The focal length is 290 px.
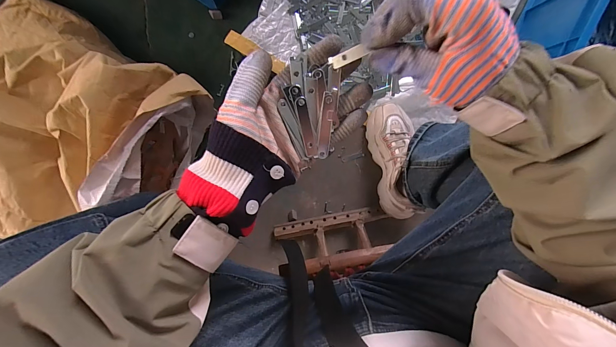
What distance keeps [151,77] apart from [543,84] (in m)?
0.55

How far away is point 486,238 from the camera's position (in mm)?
315

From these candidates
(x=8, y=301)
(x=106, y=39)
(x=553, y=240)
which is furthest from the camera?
(x=106, y=39)

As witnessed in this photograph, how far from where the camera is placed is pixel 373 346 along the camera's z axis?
11.41 inches

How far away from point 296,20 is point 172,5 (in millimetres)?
272

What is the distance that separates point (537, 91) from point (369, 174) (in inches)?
19.92

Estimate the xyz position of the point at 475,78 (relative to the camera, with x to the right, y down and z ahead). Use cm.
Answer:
(10.7, -6.1, 18.4)

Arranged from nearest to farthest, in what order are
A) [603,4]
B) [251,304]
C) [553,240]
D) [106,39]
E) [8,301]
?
[8,301]
[553,240]
[251,304]
[603,4]
[106,39]

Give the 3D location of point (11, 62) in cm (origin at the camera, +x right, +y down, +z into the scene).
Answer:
(-53.1, -19.8, 51.4)

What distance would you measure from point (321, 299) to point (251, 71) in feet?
0.92

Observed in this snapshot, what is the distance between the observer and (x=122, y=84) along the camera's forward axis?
47.2cm

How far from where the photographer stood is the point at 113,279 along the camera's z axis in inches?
7.56

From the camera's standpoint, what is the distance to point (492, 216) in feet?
1.03

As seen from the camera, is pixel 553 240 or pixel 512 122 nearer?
pixel 512 122

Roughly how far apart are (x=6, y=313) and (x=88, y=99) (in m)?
0.37

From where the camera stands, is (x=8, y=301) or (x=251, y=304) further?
(x=251, y=304)

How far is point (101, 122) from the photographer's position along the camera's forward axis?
0.47 m

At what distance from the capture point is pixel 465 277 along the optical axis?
329 mm

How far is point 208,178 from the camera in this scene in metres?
0.22

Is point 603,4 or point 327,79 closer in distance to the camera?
point 327,79

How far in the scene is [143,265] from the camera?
7.80 inches

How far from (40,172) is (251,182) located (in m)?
0.58

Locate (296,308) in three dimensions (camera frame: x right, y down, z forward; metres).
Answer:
(-0.014, 0.159, 0.338)
